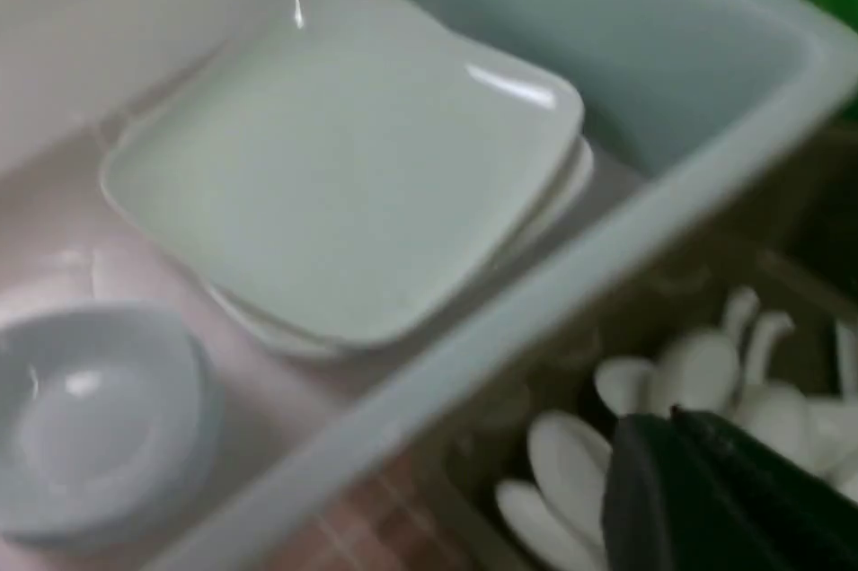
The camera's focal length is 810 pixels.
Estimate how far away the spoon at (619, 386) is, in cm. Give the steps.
Real span ≈ 2.9 cm
Edge pixels: (612, 412), (628, 355)
Span in pixels = √((628 − 612)² + (412 − 355)²) = 59 px
Depth = focal length × real span / span in pixels = 810 × 2.9 / 59 = 39.8 cm
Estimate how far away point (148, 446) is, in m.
0.383
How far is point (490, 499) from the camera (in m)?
0.352
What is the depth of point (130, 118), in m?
0.549
